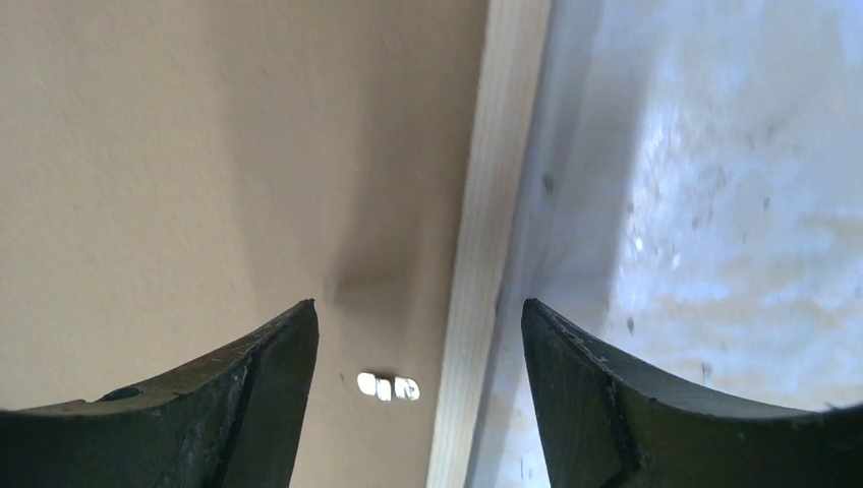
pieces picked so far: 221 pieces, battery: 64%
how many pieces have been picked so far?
221 pieces
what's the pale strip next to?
the pale strip runs between the flat brown surface and the whitish, stained-looking surface.
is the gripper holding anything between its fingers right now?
no, it's empty
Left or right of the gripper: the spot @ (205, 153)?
left
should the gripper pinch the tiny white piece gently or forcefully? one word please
gently
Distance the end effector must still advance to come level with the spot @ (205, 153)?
49 millimeters
